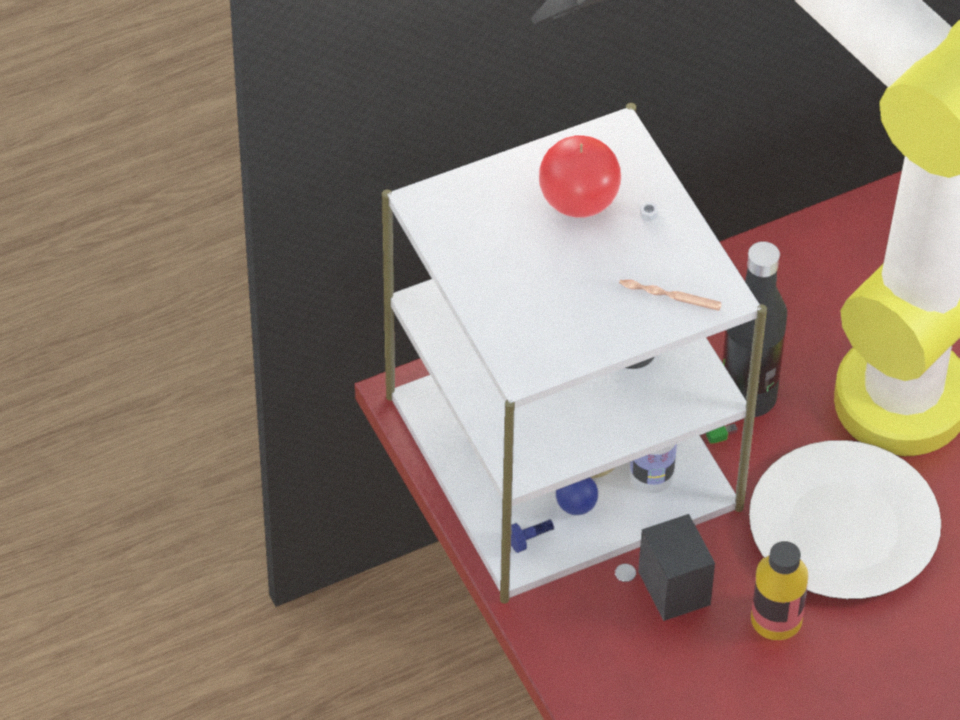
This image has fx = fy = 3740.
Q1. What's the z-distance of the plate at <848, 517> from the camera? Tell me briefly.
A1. 3.73 meters.

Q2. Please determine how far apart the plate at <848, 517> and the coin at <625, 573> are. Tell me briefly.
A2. 0.23 meters

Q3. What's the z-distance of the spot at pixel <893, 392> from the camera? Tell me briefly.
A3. Approximately 3.74 meters.

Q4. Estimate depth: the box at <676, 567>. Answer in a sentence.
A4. I'd estimate 3.61 meters.

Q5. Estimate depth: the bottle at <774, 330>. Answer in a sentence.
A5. It's 3.70 meters away.

